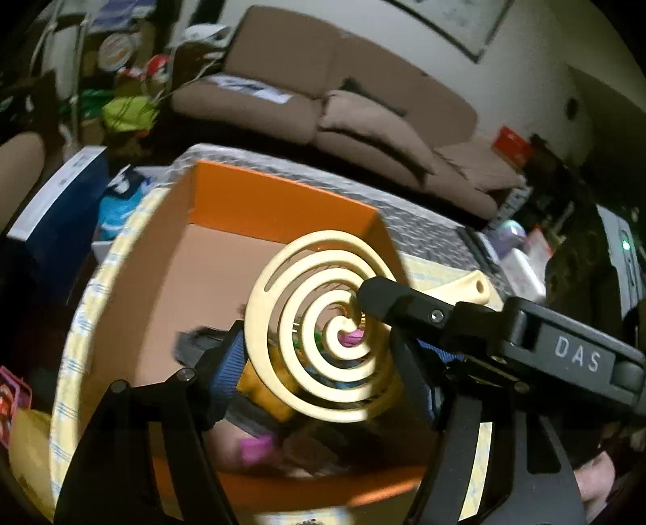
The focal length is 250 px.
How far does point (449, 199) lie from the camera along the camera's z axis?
3.758ft

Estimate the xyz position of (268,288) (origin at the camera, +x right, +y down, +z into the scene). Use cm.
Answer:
(-2.4, 1.3, 11.0)

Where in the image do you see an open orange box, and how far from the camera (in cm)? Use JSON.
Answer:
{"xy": [263, 198], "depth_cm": 28.0}

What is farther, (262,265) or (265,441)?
(262,265)

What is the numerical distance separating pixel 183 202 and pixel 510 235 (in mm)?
848

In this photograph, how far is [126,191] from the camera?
556mm

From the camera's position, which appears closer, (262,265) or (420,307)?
(420,307)

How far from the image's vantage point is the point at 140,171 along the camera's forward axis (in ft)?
2.301

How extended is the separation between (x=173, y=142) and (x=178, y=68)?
0.334 metres

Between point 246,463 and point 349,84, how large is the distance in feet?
4.689

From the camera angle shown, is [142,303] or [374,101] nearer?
[142,303]

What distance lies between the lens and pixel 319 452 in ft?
0.472

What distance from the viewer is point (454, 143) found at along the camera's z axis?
1473mm

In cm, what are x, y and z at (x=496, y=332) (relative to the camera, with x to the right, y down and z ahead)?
(5.5, 2.3, 6.2)

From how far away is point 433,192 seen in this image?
1091mm

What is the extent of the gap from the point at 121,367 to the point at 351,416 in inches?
6.45

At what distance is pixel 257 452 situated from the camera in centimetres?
14.5

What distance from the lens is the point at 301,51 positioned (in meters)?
1.024
